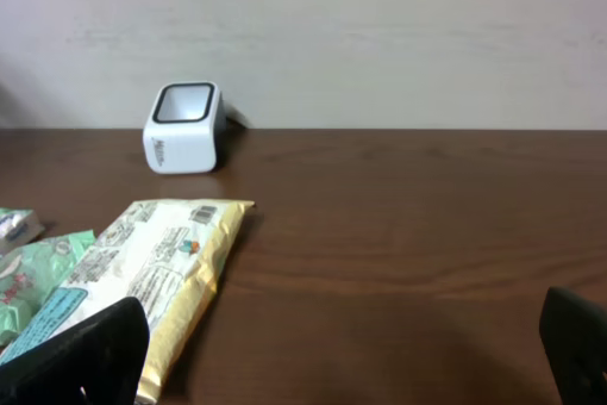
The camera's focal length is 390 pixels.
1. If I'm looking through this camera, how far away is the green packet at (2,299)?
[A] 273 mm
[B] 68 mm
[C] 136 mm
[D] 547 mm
A
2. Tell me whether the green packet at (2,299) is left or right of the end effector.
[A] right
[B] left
B
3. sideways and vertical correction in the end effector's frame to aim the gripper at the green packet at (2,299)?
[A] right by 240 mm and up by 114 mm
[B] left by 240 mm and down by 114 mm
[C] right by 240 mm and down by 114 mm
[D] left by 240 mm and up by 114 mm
B
